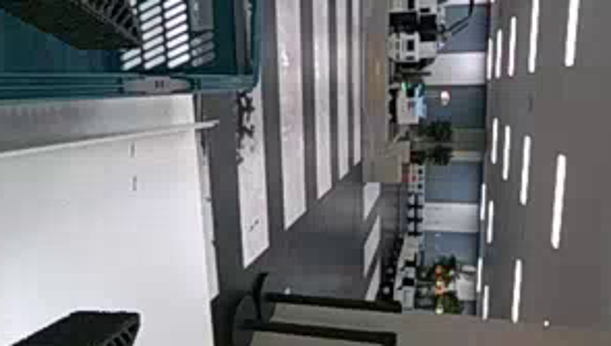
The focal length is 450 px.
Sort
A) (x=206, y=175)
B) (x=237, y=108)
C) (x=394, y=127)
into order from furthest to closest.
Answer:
(x=394, y=127)
(x=237, y=108)
(x=206, y=175)

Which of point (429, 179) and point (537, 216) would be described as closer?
point (537, 216)

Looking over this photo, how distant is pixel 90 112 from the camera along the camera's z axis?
445 mm

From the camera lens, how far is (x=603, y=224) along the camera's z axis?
14.092 feet

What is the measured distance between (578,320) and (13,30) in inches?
229.50

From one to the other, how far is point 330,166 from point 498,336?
7.985 feet

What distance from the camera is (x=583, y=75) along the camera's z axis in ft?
16.832

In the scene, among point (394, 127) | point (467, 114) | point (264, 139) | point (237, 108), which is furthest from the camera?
point (467, 114)

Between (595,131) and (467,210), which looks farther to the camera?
(467,210)

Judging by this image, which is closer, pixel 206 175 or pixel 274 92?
pixel 206 175

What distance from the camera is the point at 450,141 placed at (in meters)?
13.774

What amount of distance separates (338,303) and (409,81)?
750.4cm

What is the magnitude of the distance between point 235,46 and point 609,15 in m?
5.198

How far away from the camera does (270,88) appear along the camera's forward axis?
117.17 inches

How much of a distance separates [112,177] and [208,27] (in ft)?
0.596

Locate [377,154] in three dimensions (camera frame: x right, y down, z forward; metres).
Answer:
(1.126, -0.289, 6.986)

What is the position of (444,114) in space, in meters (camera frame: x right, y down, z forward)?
(4.267, -1.785, 13.790)

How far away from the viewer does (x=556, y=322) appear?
5.735 metres

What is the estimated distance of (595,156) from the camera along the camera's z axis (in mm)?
4629

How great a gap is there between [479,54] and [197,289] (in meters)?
14.129

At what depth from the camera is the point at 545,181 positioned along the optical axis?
6.638m

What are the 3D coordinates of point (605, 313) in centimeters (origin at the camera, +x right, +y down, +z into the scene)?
(283.3, 133.1, 414.6)

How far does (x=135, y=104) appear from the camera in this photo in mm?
509
